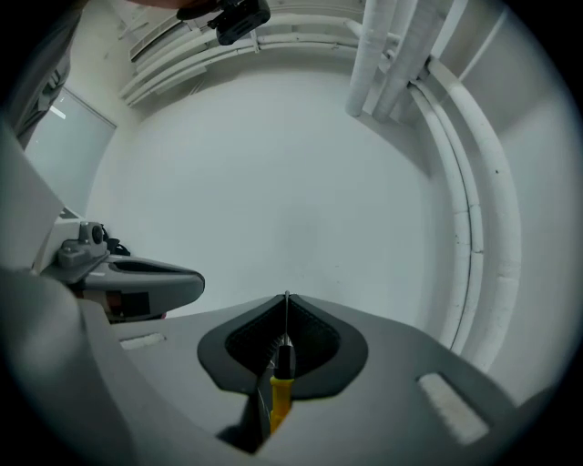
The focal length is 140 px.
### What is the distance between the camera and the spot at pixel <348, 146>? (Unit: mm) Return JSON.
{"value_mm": 675}

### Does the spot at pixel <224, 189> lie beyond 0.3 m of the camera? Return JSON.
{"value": true}

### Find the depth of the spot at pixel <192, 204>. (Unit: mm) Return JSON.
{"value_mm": 700}

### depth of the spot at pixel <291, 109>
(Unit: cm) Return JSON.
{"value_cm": 74.2}

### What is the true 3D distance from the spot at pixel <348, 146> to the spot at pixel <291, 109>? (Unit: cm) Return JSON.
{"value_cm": 45.9}

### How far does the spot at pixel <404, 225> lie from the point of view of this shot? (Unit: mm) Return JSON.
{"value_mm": 594}

